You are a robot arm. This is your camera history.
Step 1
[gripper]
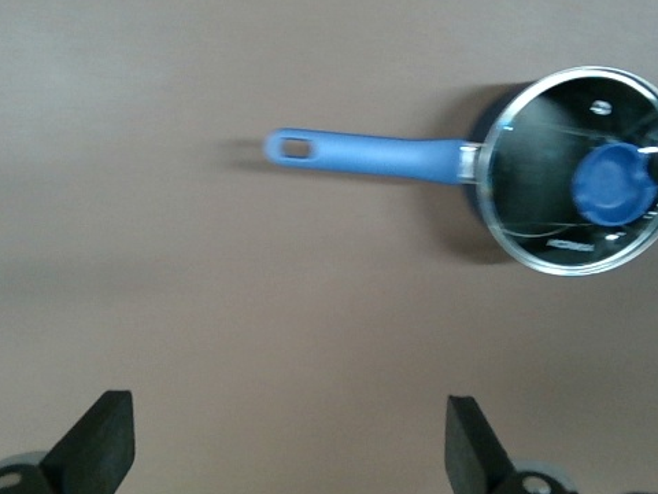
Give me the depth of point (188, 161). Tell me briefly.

19.8 inches, roughly.

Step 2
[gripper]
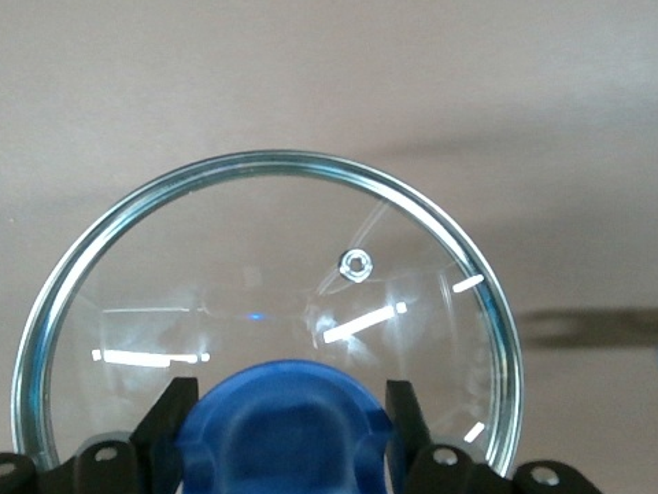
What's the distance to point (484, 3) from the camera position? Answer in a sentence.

It's about 13.7 inches away.

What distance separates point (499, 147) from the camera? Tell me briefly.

Approximately 14.5 inches.

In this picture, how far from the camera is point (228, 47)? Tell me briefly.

About 14.0 inches from the camera.

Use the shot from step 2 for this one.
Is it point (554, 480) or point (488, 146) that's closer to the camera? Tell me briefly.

point (554, 480)

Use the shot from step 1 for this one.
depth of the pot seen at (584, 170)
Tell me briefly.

Somewhere near 15.3 inches.

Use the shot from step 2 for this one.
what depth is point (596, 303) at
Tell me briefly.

15.3 inches, roughly.

